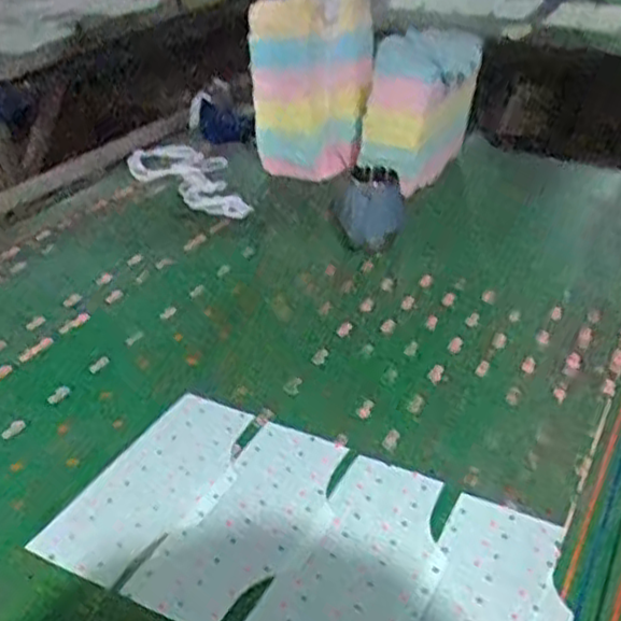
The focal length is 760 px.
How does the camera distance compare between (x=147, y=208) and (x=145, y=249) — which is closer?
(x=145, y=249)

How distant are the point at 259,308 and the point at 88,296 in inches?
10.89

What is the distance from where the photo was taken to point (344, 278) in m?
1.193

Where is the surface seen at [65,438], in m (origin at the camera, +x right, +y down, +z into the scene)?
(-0.289, 0.151, 0.883)

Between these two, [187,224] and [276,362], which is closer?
[276,362]

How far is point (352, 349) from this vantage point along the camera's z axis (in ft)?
3.464

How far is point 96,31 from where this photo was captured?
240.3cm

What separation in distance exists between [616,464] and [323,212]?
70.7cm

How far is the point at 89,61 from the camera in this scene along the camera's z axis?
2417mm

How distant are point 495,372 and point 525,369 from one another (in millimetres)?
51

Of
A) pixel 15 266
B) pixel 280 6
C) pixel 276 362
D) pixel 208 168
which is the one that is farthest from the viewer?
pixel 208 168

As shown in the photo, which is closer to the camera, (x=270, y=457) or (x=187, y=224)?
(x=270, y=457)

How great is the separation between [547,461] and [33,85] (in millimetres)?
2066

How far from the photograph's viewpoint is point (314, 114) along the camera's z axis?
1.549 meters

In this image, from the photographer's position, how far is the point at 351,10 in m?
1.464

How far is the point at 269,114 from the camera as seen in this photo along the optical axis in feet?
5.138

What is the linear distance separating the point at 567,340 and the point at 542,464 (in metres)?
0.318

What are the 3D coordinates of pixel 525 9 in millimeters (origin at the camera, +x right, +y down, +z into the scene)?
(610, -854, 2236)

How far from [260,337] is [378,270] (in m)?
0.340

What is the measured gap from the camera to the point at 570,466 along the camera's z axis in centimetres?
85.5

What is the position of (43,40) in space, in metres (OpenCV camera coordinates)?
(-0.832, -0.839, 2.400)

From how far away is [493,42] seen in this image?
253.0 centimetres

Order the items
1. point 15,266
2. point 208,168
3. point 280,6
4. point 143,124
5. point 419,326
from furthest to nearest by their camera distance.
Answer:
point 143,124, point 208,168, point 280,6, point 15,266, point 419,326
